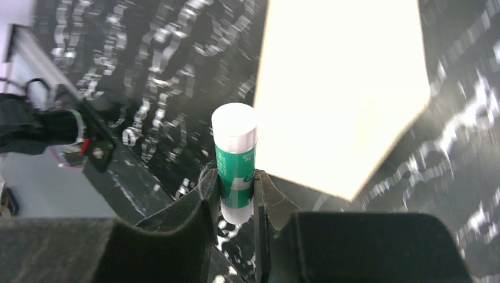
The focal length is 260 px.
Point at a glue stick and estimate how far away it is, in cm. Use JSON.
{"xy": [234, 116], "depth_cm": 10.7}
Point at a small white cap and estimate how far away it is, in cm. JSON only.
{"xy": [236, 216], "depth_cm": 14.3}
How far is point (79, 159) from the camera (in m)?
0.497
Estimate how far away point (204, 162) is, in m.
0.351
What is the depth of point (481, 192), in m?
0.213
